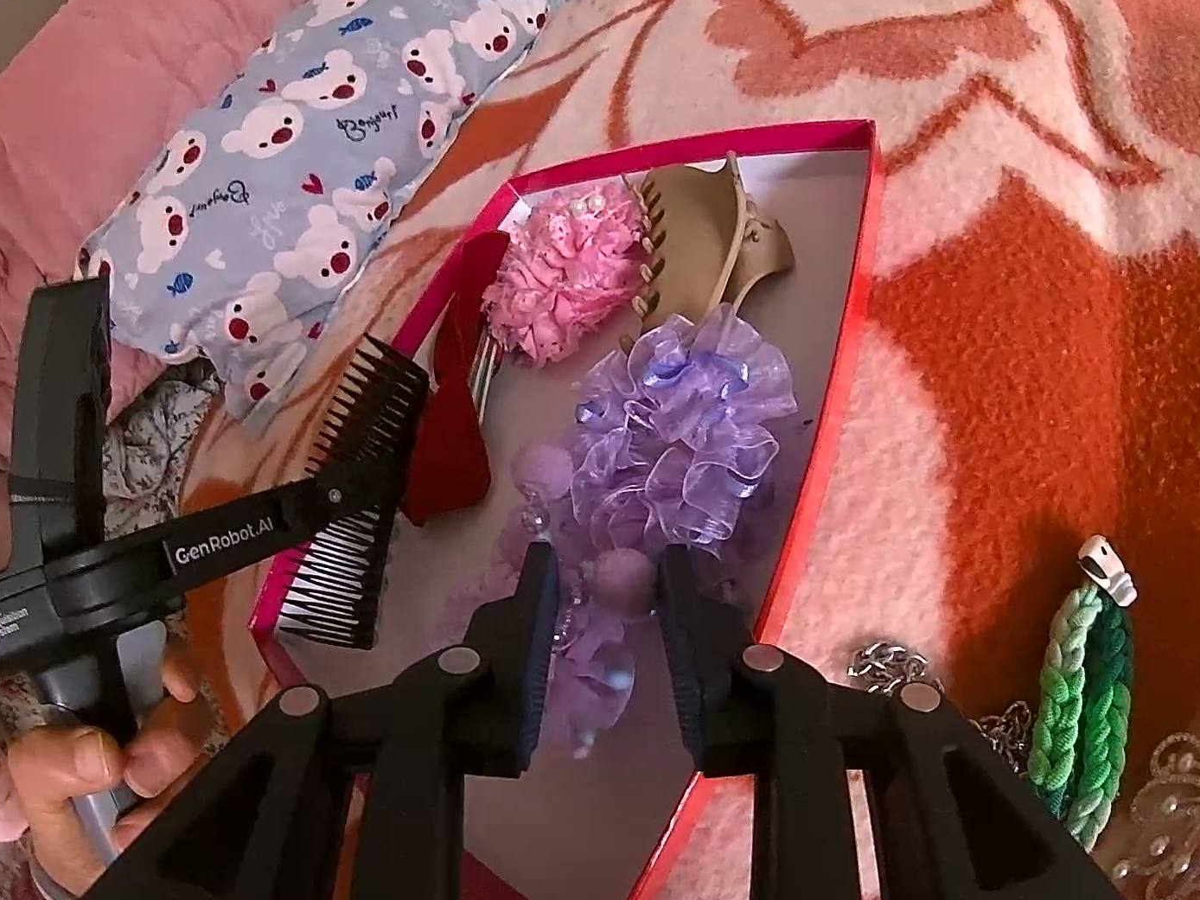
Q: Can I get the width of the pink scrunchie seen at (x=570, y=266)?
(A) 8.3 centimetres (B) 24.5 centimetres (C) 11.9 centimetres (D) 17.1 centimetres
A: (A) 8.3 centimetres
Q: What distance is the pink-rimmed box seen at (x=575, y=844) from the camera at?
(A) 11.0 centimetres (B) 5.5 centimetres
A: (A) 11.0 centimetres
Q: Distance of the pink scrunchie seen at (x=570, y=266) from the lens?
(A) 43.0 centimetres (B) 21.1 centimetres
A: (B) 21.1 centimetres
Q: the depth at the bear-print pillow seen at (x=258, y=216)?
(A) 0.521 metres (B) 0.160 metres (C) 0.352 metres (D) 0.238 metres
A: (C) 0.352 metres
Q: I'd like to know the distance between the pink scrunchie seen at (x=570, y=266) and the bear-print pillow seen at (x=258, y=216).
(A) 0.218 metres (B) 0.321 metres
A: (B) 0.321 metres
